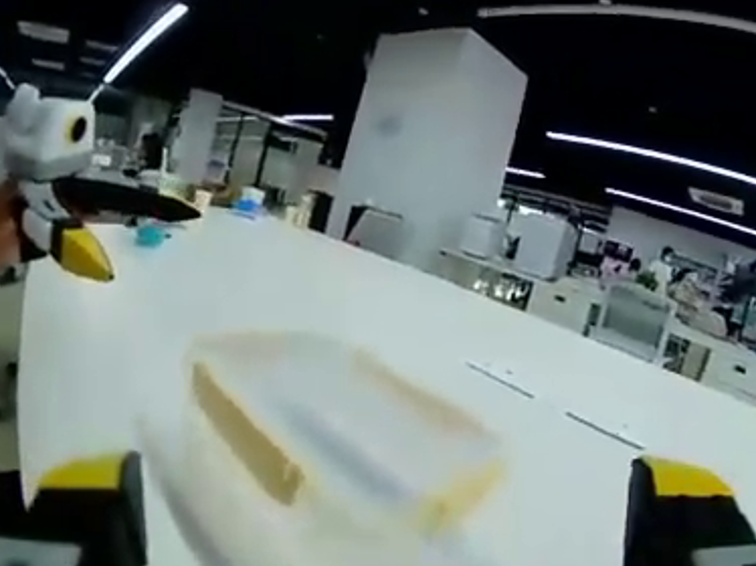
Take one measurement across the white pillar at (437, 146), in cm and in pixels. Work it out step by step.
Actual span ≈ 141.3 cm
Edge pixels: (355, 124), (503, 165)
Apparent span = √((503 - 355)² + (165 - 124)²) = 154 px
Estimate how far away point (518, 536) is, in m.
0.255
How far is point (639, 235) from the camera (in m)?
5.810
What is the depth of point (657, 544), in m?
0.061
